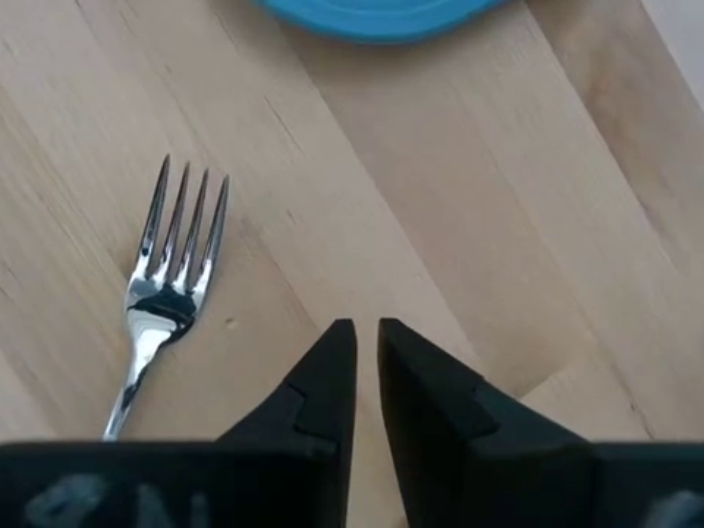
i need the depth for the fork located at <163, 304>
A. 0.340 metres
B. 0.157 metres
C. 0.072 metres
B.
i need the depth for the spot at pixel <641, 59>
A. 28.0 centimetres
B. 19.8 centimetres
B.
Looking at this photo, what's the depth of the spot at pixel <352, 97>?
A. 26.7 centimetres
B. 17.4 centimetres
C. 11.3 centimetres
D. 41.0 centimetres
B.
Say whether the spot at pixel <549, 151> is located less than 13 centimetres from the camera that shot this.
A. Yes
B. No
B.
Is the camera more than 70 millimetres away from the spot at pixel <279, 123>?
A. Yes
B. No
A.
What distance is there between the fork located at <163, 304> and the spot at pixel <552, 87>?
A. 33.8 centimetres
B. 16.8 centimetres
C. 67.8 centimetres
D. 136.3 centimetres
B.
